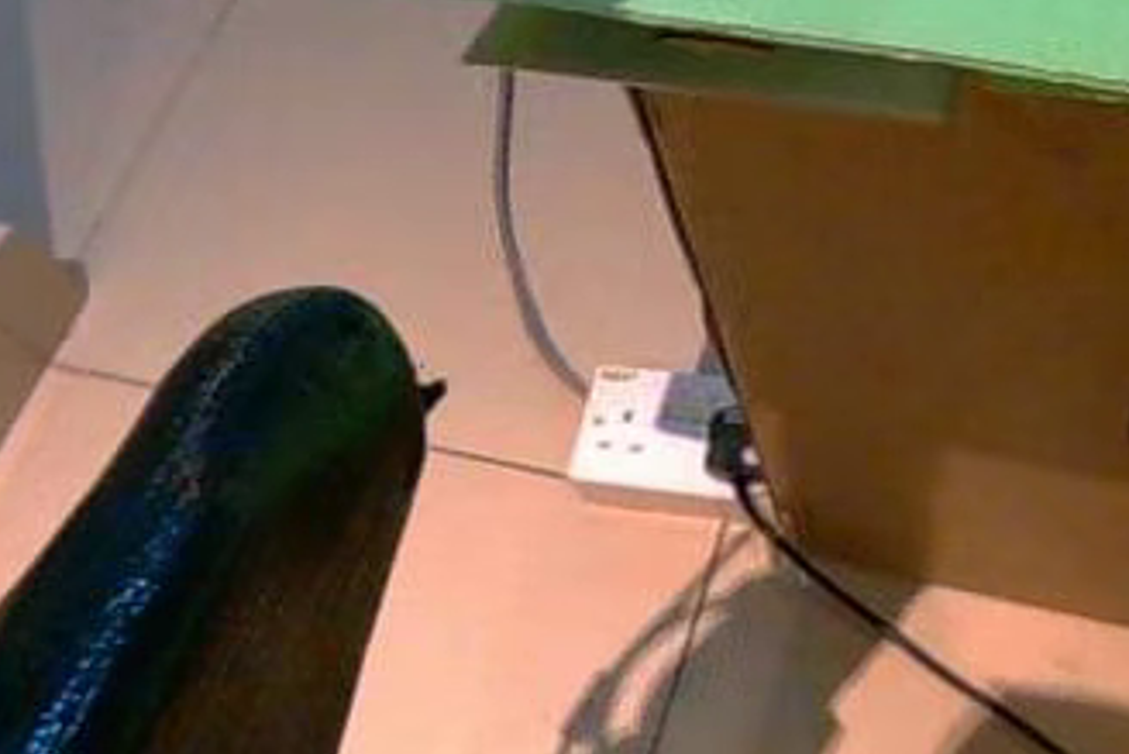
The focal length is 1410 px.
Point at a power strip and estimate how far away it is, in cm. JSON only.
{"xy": [659, 432], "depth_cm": 85.6}
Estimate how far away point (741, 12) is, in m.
0.282
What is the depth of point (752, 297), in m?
0.537
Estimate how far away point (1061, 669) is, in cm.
76.5
